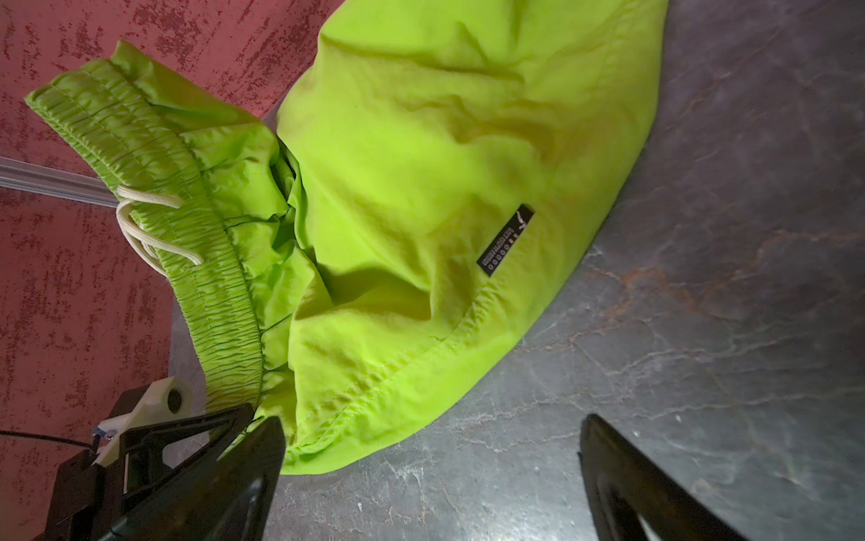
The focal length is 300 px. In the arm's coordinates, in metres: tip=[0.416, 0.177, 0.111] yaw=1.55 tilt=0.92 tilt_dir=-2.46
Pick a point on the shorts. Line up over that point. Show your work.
Shorts: at (445, 187)
Going straight down, the gripper lands at: (536, 387)
Gap right in the picture ≈ -0.037 m
Gap up in the picture ≈ 0.109 m
Picture right, in the arm's axes = (cos(yaw), sin(yaw)) = (cos(1.55), sin(1.55)) = (0.021, 1.000)
Picture up, in the arm's axes = (-sin(yaw), cos(yaw)) = (-1.000, 0.021)
Move = gap right * picture right + gap up * picture up = -0.037 * (0.021, 1.000) + 0.109 * (-1.000, 0.021) = (-0.110, -0.035) m
New position = tip + move = (0.416, 0.177) + (-0.110, -0.035) = (0.306, 0.142) m
Length of the move = sqrt((-0.110)^2 + (-0.035)^2) = 0.115 m
Lined up already (within 0.02 m)? 0.115 >= 0.02, so no
